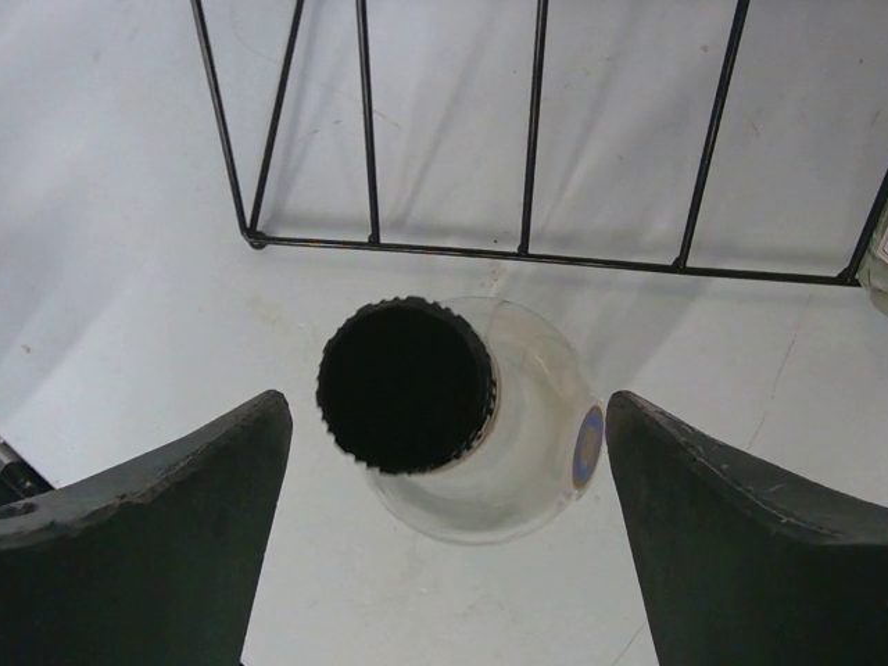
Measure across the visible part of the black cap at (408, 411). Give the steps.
Real span ≈ 2.7 cm
Endpoints: (393, 301), (417, 472)
Span in pixels = √((417 − 393)² + (472 − 301)²) = 173 px
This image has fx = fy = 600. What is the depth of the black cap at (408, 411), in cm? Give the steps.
Depth = focal length × real span ÷ span in pixels = 600 × 2.7 ÷ 173 = 9.4 cm
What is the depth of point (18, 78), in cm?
42.7
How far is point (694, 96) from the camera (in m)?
0.360
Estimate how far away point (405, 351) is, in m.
0.095
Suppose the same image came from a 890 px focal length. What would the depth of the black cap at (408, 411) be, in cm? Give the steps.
Depth = focal length × real span ÷ span in pixels = 890 × 2.7 ÷ 173 = 13.9 cm
